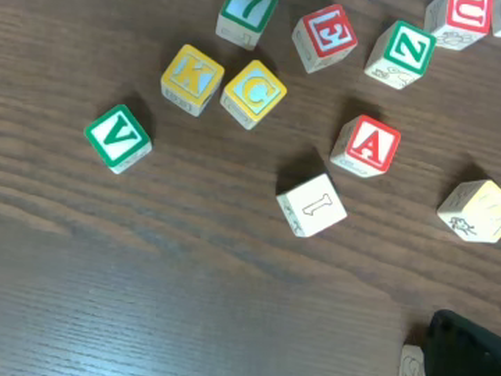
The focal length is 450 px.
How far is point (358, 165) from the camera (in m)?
0.291
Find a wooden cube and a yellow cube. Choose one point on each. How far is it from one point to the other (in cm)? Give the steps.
Wooden cube: at (480, 212), depth: about 28.5 cm
Yellow cube: at (253, 92), depth: about 28.3 cm
Offset across the image: about 16.3 cm
Depth offset = 28.5 - 28.3 = 0.2 cm
Total distance = sqrt(offset across the image^2 + depth offset^2) = sqrt(16.3^2 + 0.2^2) = 16.3 cm
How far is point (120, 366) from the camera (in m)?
0.289
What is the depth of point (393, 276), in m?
0.307
